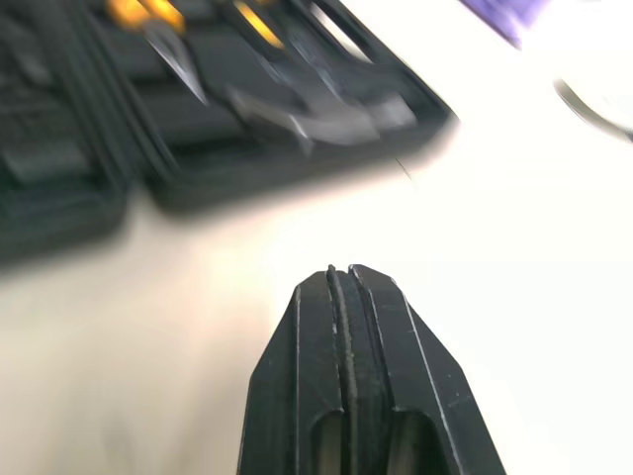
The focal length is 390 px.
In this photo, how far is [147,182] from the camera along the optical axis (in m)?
0.153

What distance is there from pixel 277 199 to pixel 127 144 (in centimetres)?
7.0

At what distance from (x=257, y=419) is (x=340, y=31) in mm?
270

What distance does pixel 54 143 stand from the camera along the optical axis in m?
0.152

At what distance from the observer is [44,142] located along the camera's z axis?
15.1cm

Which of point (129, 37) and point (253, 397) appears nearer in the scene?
point (253, 397)

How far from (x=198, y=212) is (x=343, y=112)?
0.315 feet

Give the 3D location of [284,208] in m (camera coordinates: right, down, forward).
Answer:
(-0.016, -0.014, 0.190)

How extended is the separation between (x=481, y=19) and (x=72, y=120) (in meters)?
0.460

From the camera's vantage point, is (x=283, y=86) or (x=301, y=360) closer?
(x=301, y=360)

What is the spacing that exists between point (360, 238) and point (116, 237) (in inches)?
4.26

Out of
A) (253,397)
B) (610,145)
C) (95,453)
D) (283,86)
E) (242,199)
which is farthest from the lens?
(610,145)

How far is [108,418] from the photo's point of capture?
11.7 cm

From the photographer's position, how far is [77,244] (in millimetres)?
144

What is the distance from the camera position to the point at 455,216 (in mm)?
225

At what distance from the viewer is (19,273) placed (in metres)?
0.137

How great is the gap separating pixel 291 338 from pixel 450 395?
0.027 metres

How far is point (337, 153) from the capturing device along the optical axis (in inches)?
7.55

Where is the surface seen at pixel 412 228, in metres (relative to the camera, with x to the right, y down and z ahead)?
(0.051, -0.005, 0.209)

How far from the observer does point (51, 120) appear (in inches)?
6.23

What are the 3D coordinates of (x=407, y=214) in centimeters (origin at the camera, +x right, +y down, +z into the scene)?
(5.0, -1.3, 21.5)

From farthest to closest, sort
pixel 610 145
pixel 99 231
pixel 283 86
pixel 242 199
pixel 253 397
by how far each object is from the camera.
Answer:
1. pixel 610 145
2. pixel 283 86
3. pixel 242 199
4. pixel 99 231
5. pixel 253 397

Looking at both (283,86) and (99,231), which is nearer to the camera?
(99,231)
